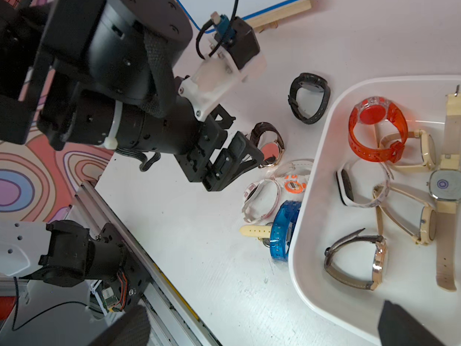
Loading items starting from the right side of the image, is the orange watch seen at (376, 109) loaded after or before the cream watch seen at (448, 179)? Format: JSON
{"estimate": "after"}

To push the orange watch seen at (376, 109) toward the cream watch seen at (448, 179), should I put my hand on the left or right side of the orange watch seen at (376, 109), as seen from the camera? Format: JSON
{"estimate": "left"}

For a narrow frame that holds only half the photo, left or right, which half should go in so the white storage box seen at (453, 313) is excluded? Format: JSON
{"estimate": "left"}

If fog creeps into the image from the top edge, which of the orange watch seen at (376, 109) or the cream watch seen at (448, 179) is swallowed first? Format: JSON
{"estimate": "the orange watch"}

